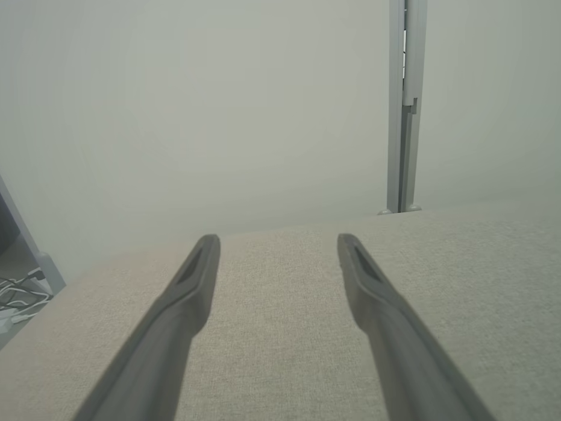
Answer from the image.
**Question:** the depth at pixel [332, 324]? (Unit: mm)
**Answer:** 253 mm.

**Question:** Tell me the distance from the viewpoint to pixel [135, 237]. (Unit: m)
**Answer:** 0.78 m.

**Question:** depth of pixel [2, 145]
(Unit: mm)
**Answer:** 691 mm.

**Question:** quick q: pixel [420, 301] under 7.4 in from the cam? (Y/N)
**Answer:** N.

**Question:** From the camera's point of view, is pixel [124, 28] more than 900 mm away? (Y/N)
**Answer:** N.

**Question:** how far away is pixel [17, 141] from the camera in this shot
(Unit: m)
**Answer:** 0.69 m.

